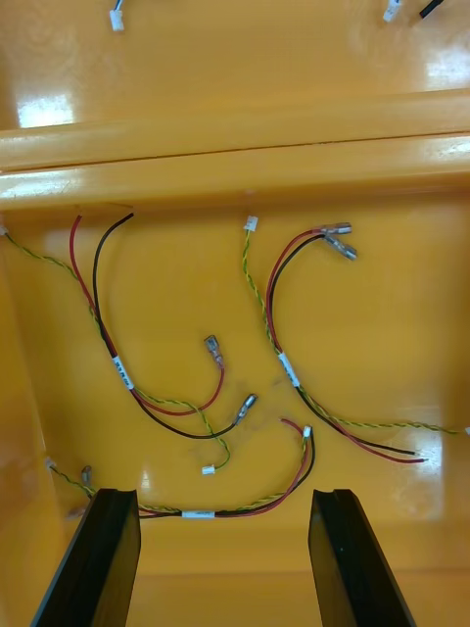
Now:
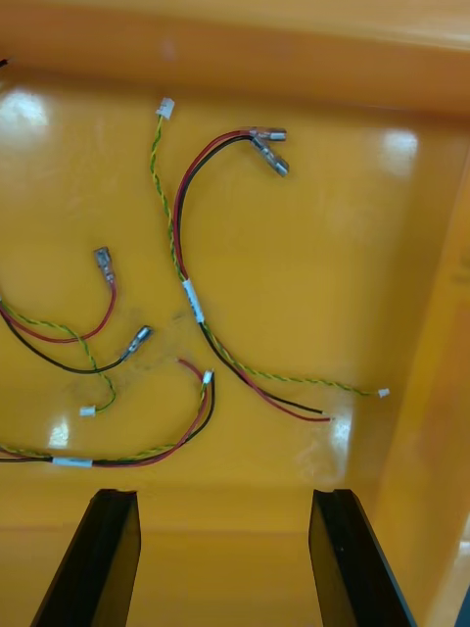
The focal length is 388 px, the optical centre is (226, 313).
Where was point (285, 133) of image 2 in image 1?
[350, 227]
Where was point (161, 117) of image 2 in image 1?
[248, 231]
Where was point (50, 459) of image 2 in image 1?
[179, 514]
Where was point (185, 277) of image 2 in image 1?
[280, 351]
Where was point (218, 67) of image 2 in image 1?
[295, 195]
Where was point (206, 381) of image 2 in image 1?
[306, 435]
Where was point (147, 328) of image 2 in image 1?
[252, 396]
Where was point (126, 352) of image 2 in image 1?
[237, 417]
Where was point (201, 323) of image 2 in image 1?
[297, 387]
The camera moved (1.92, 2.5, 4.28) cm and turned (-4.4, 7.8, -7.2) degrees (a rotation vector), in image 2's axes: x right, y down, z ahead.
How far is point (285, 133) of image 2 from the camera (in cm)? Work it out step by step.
Match in image 1: (350, 227)
Lens distortion: small
With the camera's turn undone = (350, 227) rotated by (4.4, -7.8, 7.2) degrees = (307, 212)
Parallax in y = 212 - 133 = 79 px
Pixels from centre = 212 - 313 = -101 px
Depth = (focal length · move down - pixels from centre · move ahead) / parallax = (388 · 2.5 - (-101) · 4.28) / 79 = (970 - (-432.28)) / 79 = 1402.28 / 79 = 17.8 cm
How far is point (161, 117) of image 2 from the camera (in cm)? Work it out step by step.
Match in image 1: (248, 231)
Lens distortion: small
With the camera's turn undone = (248, 231) rotated by (4.4, -7.8, 7.2) degrees = (207, 200)
Parallax in y = 200 - 117 = 83 px
Pixels from centre = 200 - 313 = -113 px
Depth = (focal length · move down - pixels from centre · move ahead) / parallax = (388 · 2.5 - (-113) · 4.28) / 83 = (970 - (-483.64)) / 83 = 1453.64 / 83 = 17.5 cm
